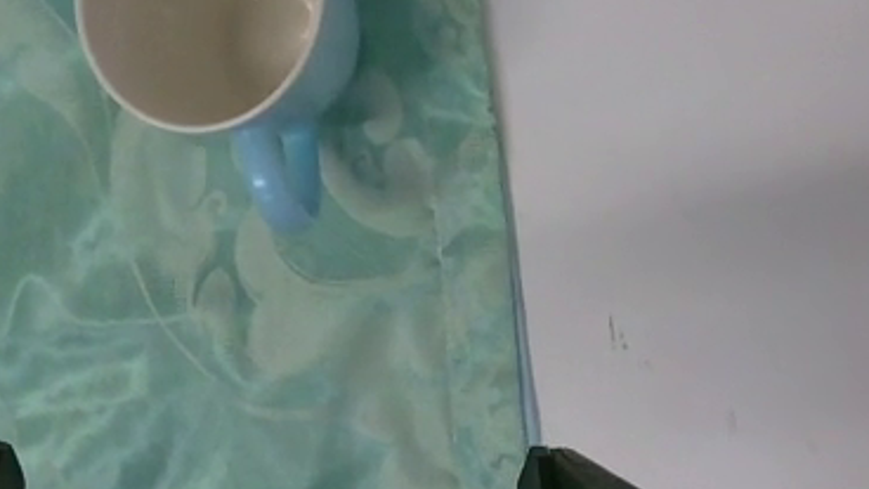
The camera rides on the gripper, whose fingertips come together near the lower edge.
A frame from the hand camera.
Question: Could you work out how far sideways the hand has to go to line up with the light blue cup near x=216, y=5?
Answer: 3.0cm to the left

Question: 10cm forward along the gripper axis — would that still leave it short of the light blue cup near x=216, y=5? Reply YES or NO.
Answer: YES

